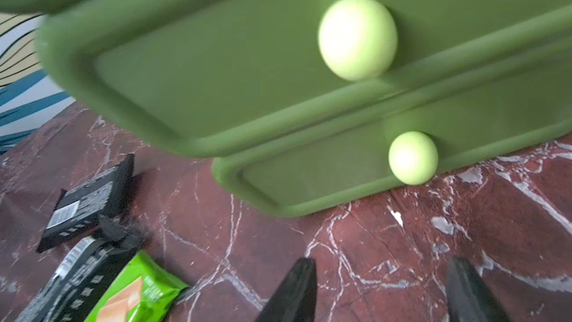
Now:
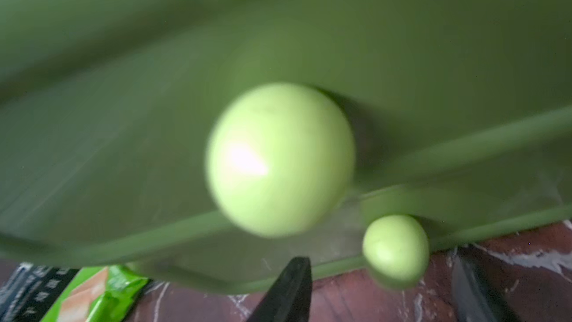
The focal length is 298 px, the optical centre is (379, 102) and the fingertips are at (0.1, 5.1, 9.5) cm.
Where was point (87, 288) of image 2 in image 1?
[123, 298]
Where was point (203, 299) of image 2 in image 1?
[233, 311]
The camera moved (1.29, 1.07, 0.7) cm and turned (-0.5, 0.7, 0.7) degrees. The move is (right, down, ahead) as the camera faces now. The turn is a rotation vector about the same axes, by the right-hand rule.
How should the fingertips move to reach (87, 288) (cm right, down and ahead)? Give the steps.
Match in image 1: (123, 298)
Lens distortion: small
Corrected for the turn = (123, 298) rotated by (0.5, -0.7, -0.7) degrees = (121, 299)
Parallax in x = 121 - 87 = 34 px
Pixels from centre = 121 - 379 = -258 px
Depth = (focal length · move right - pixels from centre · move ahead) / parallax = (298 · 1.29 - (-258) · 0.7) / 34 = (384.42 - (-180.6)) / 34 = 565.02 / 34 = 16.6 cm
Right of the camera ≈ -16.4 cm
Down from the camera ≈ 9.7 cm
Offset = (right, down, depth) - fingertips = (-16.4, 9.7, 16.6) - (0.1, 5.1, 9.5) = (-16.5, 4.6, 7.1) cm
Would the fingertips close on that exact spot? no
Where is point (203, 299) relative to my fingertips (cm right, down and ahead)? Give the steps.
Match in image 1: (233, 311)
Lens distortion: small
Corrected for the turn = (233, 311) rotated by (0.5, -0.7, -0.7) degrees = (232, 310)
Parallax in x = 232 - 203 = 29 px
Pixels from centre = 232 - 379 = -147 px
Depth = (focal length · move right - pixels from centre · move ahead) / parallax = (298 · 1.29 - (-147) · 0.7) / 29 = (384.42 - (-102.9)) / 29 = 487.32 / 29 = 16.8 cm
Right of the camera ≈ -10.0 cm
Down from the camera ≈ 10.4 cm
Offset = (right, down, depth) - fingertips = (-10.0, 10.4, 16.8) - (0.1, 5.1, 9.5) = (-10.1, 5.3, 7.3) cm
Would the fingertips close on that exact spot? no
